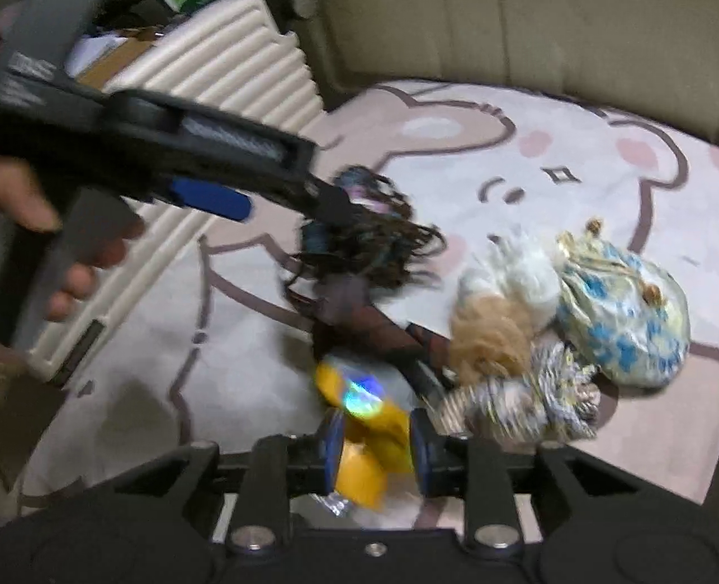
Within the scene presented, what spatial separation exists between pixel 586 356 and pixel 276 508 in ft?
0.695

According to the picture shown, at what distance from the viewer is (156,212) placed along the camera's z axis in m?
0.392

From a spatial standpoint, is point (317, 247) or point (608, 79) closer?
point (317, 247)

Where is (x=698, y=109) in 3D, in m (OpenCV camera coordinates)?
(0.351, -0.201, 0.297)

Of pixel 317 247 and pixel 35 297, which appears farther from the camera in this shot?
pixel 317 247

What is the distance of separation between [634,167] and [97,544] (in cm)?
42.1

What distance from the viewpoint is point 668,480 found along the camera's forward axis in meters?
0.163

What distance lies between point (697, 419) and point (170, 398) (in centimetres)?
36.3

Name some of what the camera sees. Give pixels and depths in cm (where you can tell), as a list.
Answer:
- brown striped strap (386,329)
- tan fluffy ball (491,335): 21.4 cm

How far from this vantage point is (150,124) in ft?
0.381

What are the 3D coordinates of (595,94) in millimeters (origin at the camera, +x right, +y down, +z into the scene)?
(261, -228, 376)

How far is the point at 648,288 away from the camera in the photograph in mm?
208

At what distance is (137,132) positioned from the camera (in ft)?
0.374

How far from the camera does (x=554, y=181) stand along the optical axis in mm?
323

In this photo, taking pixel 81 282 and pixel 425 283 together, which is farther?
pixel 425 283

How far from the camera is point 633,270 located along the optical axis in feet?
0.706

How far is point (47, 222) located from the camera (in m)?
0.124

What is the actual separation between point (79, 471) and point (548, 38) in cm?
62.4
